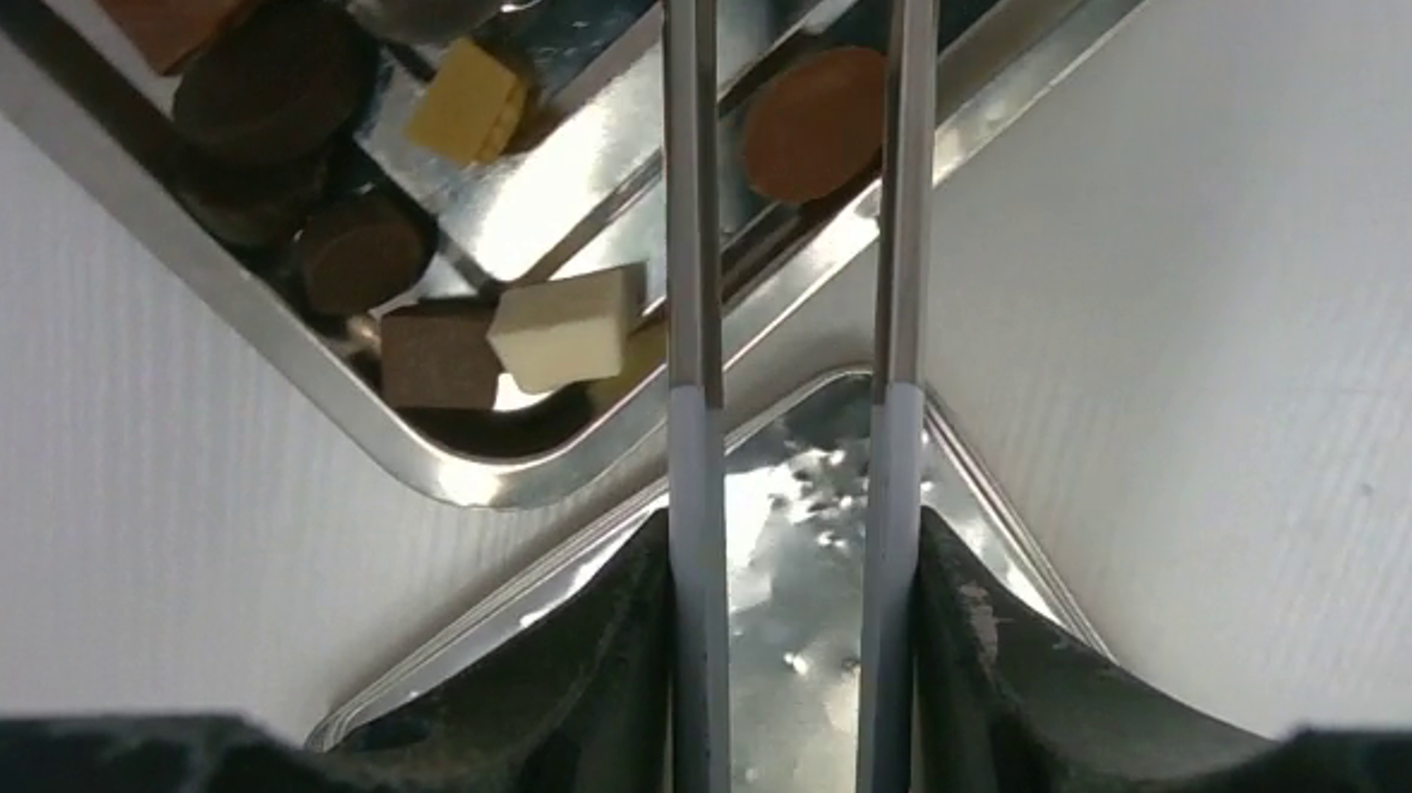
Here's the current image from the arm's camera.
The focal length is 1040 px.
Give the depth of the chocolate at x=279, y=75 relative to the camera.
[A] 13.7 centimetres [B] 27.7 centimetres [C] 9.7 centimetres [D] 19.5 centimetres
[D] 19.5 centimetres
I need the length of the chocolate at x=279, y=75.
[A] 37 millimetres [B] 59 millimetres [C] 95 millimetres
[A] 37 millimetres
